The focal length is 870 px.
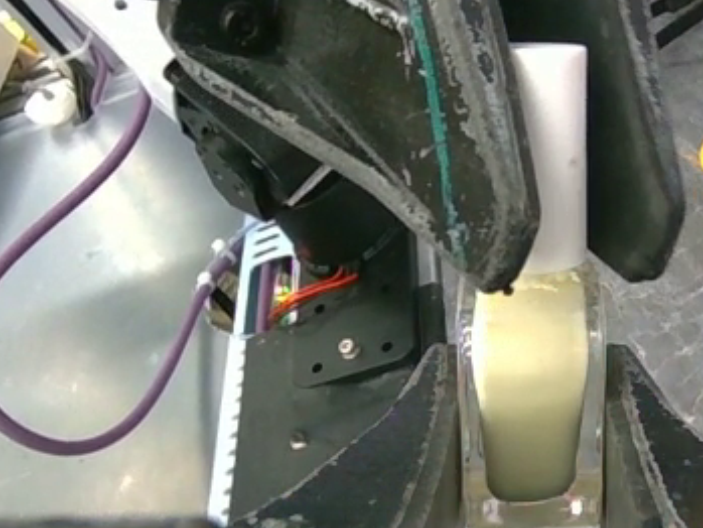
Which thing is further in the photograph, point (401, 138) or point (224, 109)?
point (224, 109)

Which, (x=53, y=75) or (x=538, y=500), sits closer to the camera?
(x=538, y=500)

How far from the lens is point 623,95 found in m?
0.117

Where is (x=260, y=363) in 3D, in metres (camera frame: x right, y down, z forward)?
(-0.047, 0.055, 0.502)

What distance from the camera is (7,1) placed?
744mm

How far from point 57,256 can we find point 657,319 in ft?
1.443

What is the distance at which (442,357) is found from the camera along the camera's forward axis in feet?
0.438

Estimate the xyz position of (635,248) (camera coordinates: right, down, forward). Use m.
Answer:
(0.040, -0.002, 0.117)

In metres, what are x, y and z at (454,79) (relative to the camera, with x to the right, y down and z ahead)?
(0.013, -0.023, 0.107)

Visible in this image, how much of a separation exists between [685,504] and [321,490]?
3.7cm

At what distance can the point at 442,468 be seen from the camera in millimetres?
97

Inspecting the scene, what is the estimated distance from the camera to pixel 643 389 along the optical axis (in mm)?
109

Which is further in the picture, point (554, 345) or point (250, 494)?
point (250, 494)

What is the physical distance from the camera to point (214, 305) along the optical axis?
0.553 m

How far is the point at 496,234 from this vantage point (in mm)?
103

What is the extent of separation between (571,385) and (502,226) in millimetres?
25

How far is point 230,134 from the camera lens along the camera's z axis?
1.341ft

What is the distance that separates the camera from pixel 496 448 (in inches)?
4.59

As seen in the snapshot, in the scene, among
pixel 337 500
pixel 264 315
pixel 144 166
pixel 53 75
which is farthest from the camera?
pixel 53 75

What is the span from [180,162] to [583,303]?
1.933ft

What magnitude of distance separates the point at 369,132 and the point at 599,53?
0.115ft

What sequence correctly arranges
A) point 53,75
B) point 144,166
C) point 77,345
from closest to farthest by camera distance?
point 77,345 → point 144,166 → point 53,75

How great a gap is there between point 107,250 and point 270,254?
5.60 inches
